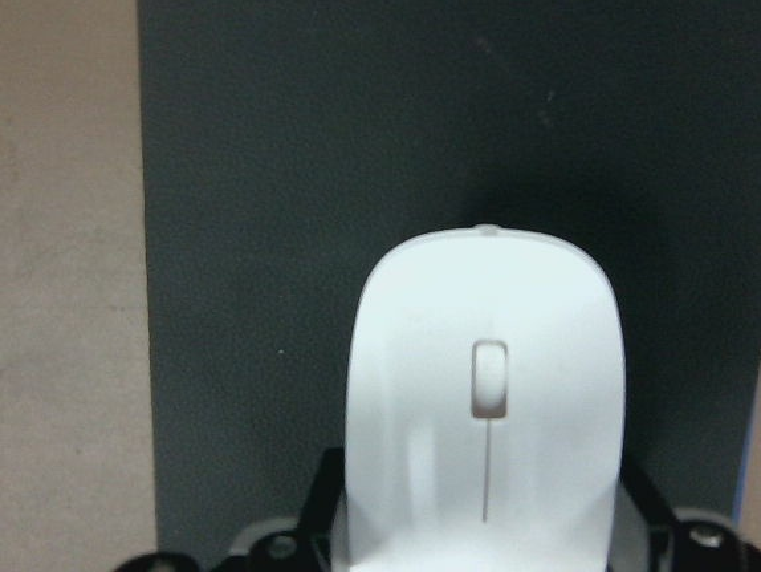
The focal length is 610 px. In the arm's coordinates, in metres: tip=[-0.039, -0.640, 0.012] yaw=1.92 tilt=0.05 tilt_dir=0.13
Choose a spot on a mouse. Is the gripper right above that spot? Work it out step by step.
Mouse: pixel (484, 413)
Where the gripper would land: (473, 479)
Error right in the image: about 0.001 m
Error up in the image: about 0.030 m
Image right, in the arm's axes = (cos(yaw), sin(yaw)) = (cos(1.92), sin(1.92)) = (-0.342, 0.940)
Image up, in the arm's axes = (-sin(yaw), cos(yaw)) = (-0.940, -0.342)
Move = error right * image right + error up * image up = 0.001 * (-0.342, 0.940) + 0.030 * (-0.940, -0.342) = (-0.029, -0.009) m
Target = tip + move = (-0.039, -0.640) + (-0.029, -0.009) = (-0.068, -0.649) m
Length of the move = sqrt((-0.029)^2 + (-0.009)^2) = 0.030 m
Lined up (within 0.02 m)? 0.030 >= 0.02, so no
